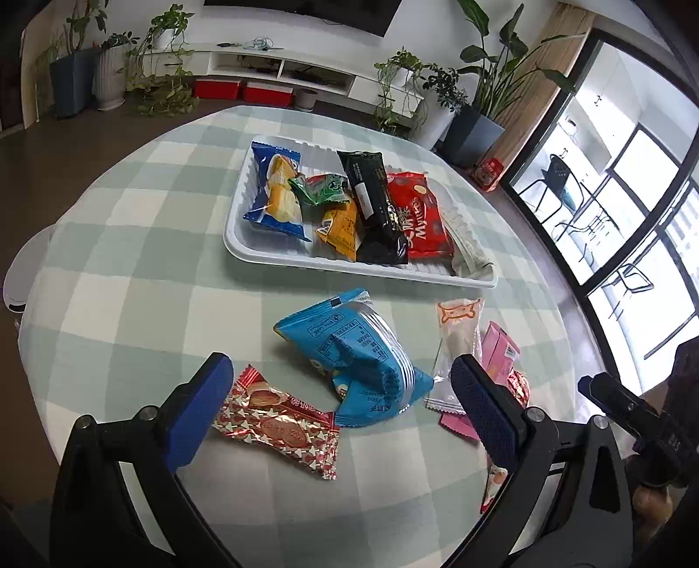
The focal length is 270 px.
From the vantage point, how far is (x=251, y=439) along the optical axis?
0.389ft

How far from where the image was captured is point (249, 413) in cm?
12.7

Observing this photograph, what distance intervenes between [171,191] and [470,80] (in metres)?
2.481

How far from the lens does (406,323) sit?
0.743 ft

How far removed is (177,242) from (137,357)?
10.2cm

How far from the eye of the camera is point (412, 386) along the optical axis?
163mm

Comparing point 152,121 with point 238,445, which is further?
point 152,121

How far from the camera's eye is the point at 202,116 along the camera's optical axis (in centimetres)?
125.2

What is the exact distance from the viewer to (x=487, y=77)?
57.82 inches

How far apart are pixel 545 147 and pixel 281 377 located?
10.273 feet

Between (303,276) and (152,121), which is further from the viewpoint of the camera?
(152,121)

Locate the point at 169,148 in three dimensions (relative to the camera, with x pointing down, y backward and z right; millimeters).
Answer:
(-168, -262, -219)

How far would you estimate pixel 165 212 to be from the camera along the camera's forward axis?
8.17 inches

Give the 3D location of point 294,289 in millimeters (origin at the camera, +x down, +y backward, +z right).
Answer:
(7, -210, -37)

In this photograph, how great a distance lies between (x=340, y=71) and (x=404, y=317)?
5.998 ft

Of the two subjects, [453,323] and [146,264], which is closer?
[146,264]

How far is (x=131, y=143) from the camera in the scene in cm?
93.7

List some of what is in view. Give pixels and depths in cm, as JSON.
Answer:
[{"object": "tray", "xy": [279, 258], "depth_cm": 18.5}, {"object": "blue pack", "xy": [354, 358], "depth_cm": 14.9}]
